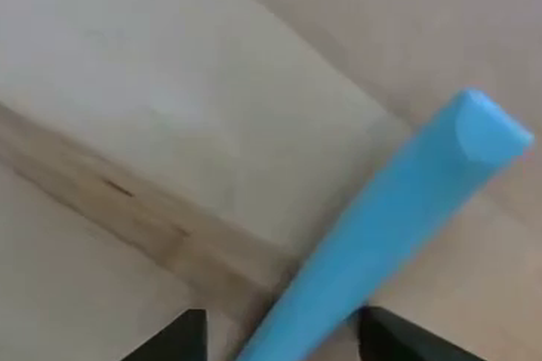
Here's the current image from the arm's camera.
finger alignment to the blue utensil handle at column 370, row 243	right: 1.3 centimetres and up: 2.5 centimetres
